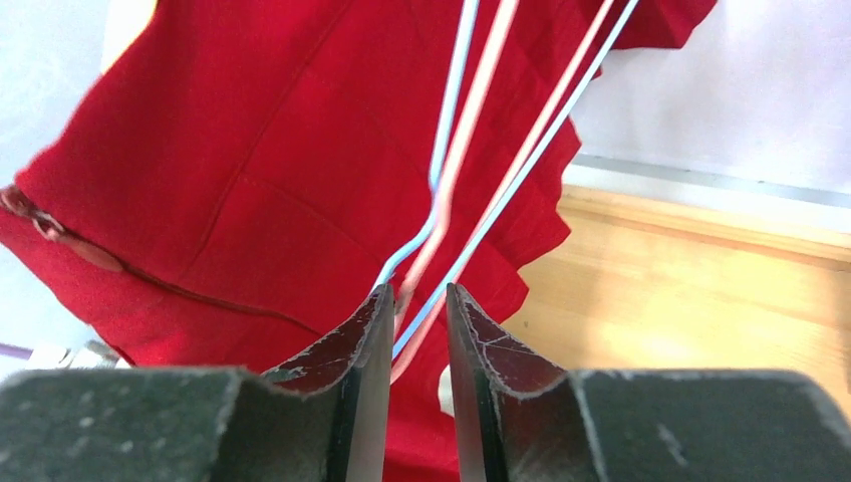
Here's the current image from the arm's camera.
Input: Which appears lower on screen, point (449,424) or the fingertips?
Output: point (449,424)
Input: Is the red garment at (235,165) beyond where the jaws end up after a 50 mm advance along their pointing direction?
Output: no
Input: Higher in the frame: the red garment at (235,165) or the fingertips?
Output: the red garment at (235,165)
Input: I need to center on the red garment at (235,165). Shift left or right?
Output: left
